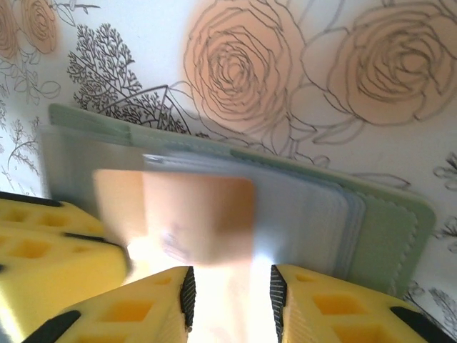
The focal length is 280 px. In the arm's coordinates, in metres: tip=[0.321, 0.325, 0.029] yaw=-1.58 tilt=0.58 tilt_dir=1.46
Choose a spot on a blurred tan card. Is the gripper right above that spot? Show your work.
Blurred tan card: at (193, 214)
Spot straight below the gripper: (240, 270)
Gap right in the image: about -0.016 m
Gap up in the image: about 0.019 m
Image right, in the arm's axes = (cos(yaw), sin(yaw)) = (cos(-1.58), sin(-1.58)) = (-0.009, -1.000)
Image up, in the arm's axes = (-sin(yaw), cos(yaw)) = (1.000, -0.009)
Move = gap right * image right + gap up * image up = -0.016 * (-0.009, -1.000) + 0.019 * (1.000, -0.009) = (0.019, 0.016) m
Goal = tip + move = (0.321, 0.325) + (0.019, 0.016) = (0.340, 0.341) m
Distance to move = sqrt(0.019^2 + 0.016^2) = 0.025 m
Lined up (within 0.02 m)? 0.025 >= 0.02, so no
